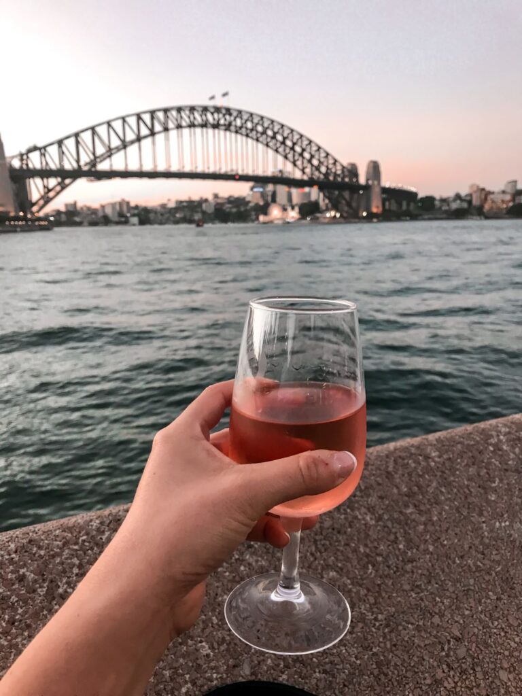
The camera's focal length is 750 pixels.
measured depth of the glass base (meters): 0.429
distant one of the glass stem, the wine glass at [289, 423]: glass stem
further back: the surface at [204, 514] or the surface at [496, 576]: surface at [496, 576]
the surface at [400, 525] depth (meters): 0.511
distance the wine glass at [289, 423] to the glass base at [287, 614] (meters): 0.149
